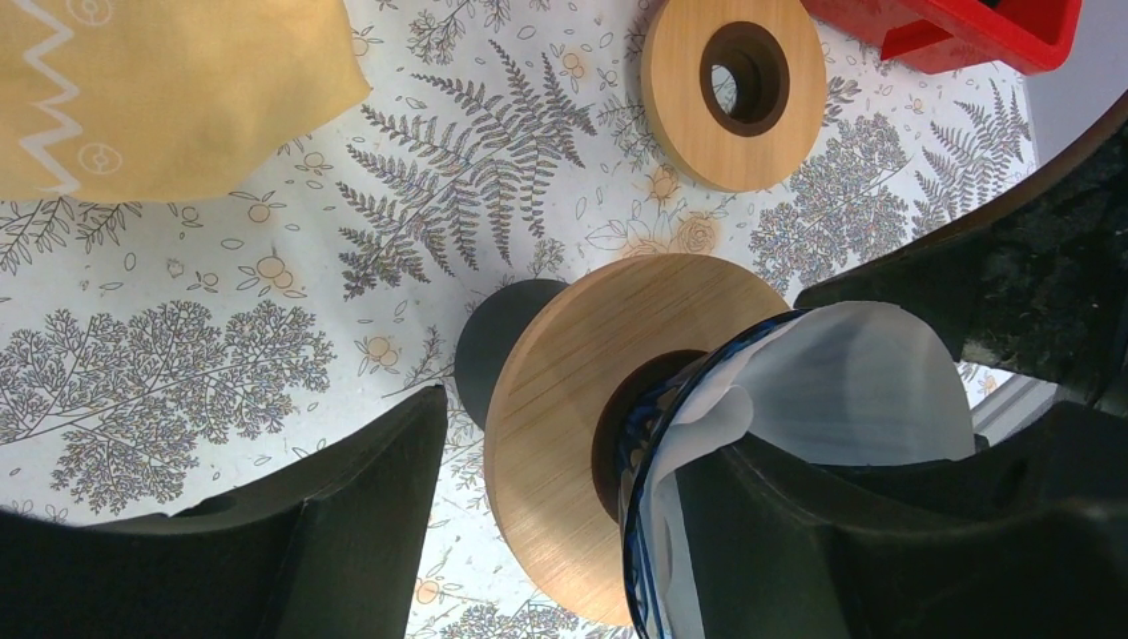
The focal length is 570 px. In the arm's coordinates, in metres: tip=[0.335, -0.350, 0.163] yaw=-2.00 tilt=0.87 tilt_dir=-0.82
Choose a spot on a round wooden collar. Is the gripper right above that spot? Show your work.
Round wooden collar: pixel (660, 305)
Spot straight below the gripper: (543, 390)
Error right in the picture: about 0.037 m
Error up in the picture: about 0.022 m
Picture right, in the arm's axes = (cos(yaw), sin(yaw)) = (cos(-2.00), sin(-2.00)) = (-0.416, -0.909)
Picture up, in the arm's axes = (-sin(yaw), cos(yaw)) = (0.909, -0.416)
Move = error right * picture right + error up * picture up = 0.037 * (-0.416, -0.909) + 0.022 * (0.909, -0.416) = (0.005, -0.043) m
Target = tip + move = (0.335, -0.350) + (0.005, -0.043) = (0.340, -0.393) m
Distance to move = sqrt(0.005^2 + (-0.043)^2) = 0.043 m
Lined up (within 0.02 m)? 0.043 >= 0.02, so no
